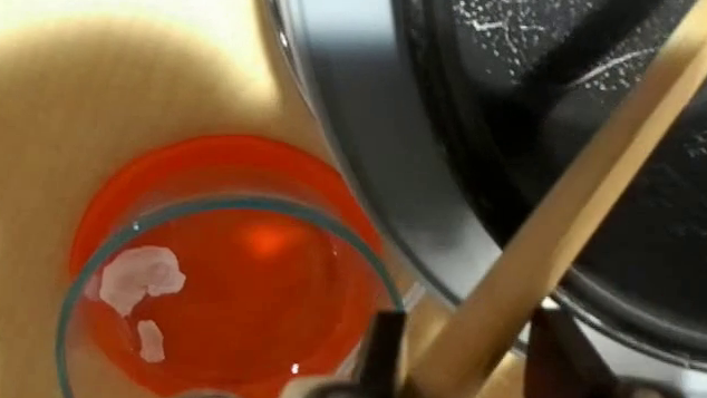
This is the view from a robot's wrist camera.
Input: Range to the surface at column 184, row 375, in inches? Tell me briefly.
Output: Roughly 17.0 inches.
Input: camera to the surface at column 612, row 30 longer than camera to the surface at column 153, row 277? Reply YES or NO.
Output: NO
Input: From where the camera stands, is the surface at column 583, row 36 or the surface at column 403, row 209 closer? Answer in a sentence.
Output: The nearer one is the surface at column 403, row 209.
Input: Compared with the surface at column 425, row 222, is the surface at column 157, row 119 closer to the camera? Reply YES or NO.
Output: NO
